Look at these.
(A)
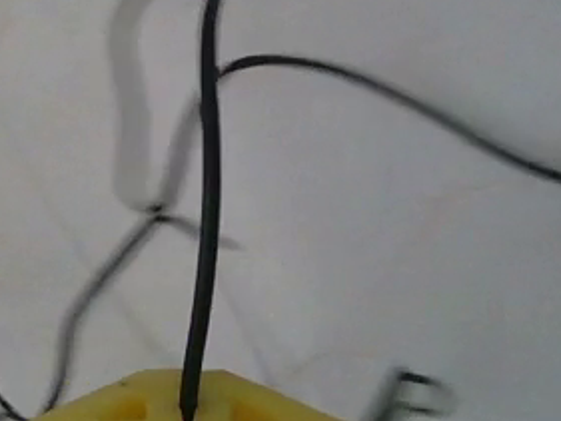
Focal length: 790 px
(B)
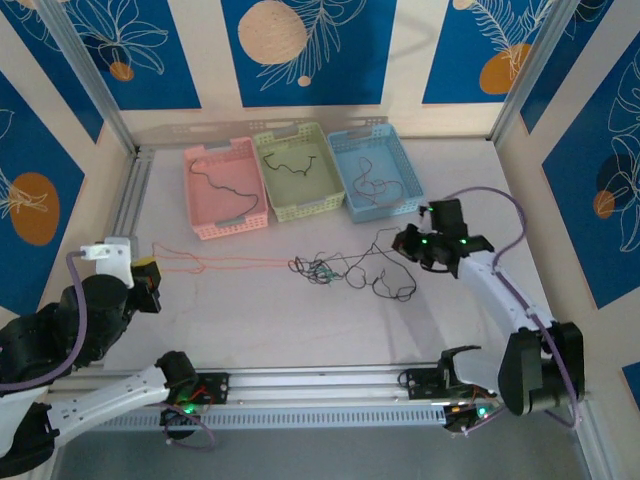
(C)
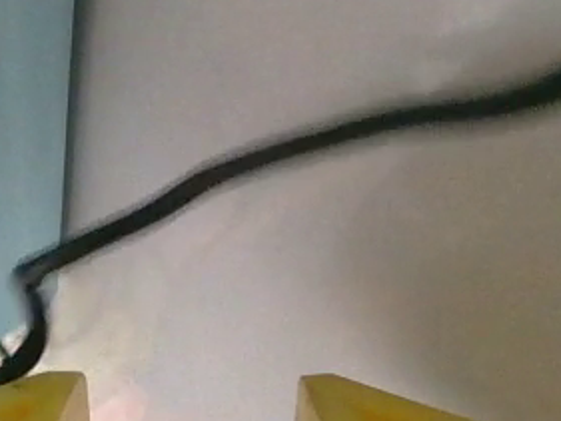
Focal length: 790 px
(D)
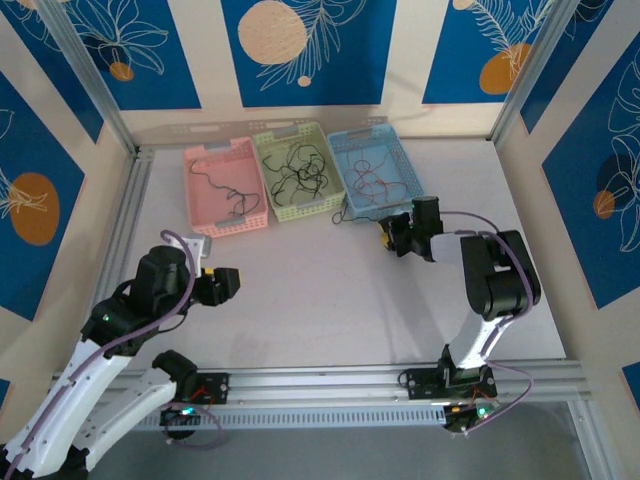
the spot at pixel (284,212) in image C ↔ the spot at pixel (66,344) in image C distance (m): 0.104
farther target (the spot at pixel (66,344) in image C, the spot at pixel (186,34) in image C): spot at pixel (66,344) in image C
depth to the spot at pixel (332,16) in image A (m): 0.204
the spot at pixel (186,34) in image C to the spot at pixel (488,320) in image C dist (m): 0.049
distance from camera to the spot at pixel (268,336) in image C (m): 0.120
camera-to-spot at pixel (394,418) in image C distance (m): 0.083
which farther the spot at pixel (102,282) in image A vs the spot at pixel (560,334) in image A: spot at pixel (102,282) in image A
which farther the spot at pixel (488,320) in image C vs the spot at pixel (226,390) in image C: spot at pixel (226,390) in image C
